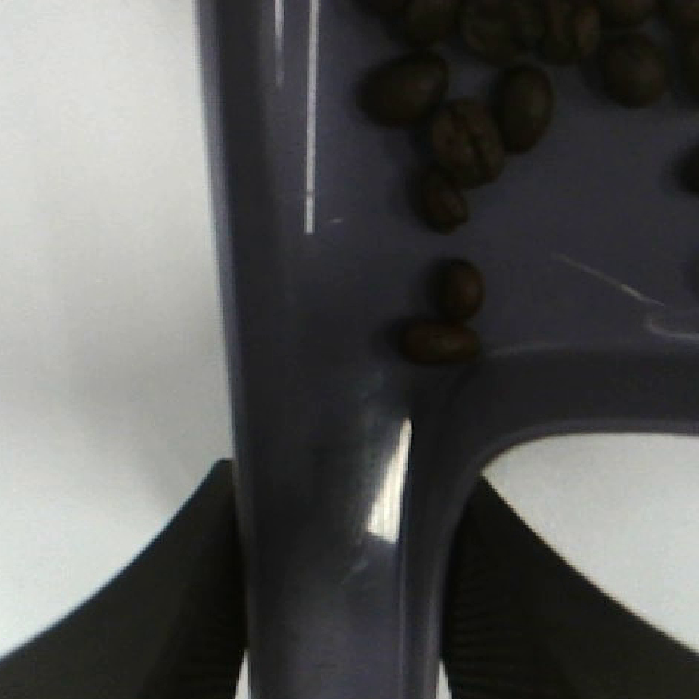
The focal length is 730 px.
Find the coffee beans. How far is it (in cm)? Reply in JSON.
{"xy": [522, 96], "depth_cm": 10.6}
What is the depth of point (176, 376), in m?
0.123
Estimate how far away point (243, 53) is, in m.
0.105
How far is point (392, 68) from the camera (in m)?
0.107
